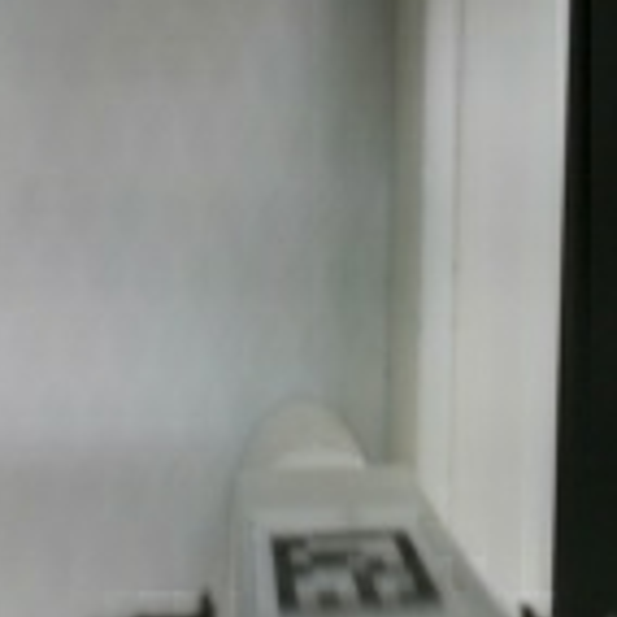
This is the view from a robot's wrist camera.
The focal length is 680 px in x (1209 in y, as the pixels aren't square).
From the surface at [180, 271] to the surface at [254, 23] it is 1.3 inches.
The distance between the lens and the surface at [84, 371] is 5.8 inches.
